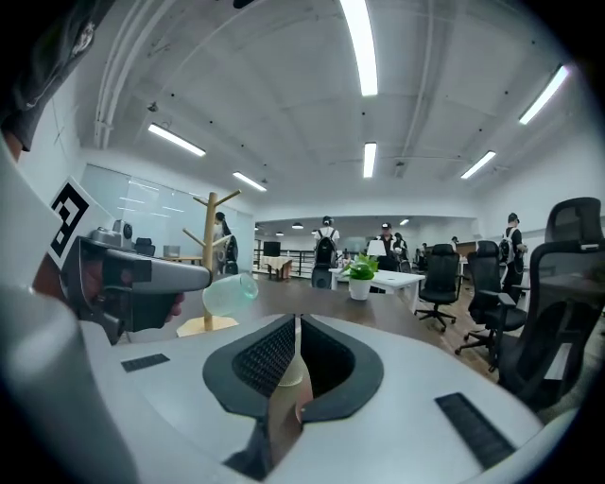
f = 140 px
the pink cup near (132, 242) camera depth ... Not in the image.
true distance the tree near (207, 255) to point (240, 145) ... 13.8 feet.
